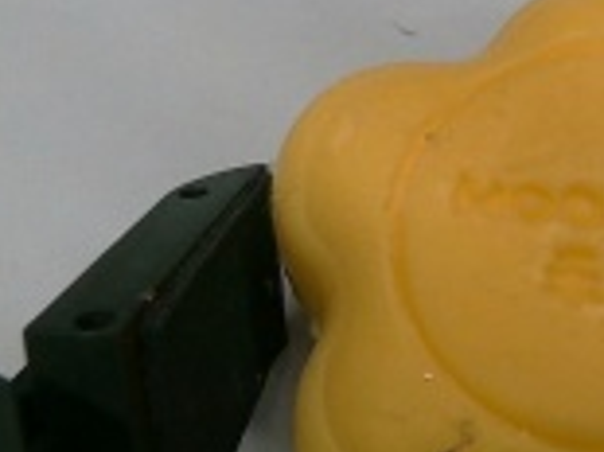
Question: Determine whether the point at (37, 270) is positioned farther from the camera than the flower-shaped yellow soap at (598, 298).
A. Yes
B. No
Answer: A

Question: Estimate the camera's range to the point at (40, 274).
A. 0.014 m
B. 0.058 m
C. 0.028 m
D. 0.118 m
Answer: D

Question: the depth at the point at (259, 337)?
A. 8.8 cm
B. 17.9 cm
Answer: A

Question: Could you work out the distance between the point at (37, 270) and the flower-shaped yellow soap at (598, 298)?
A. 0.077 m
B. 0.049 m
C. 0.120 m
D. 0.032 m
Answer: A

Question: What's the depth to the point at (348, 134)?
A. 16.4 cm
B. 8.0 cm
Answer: B

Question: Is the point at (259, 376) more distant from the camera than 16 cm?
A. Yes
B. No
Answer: B

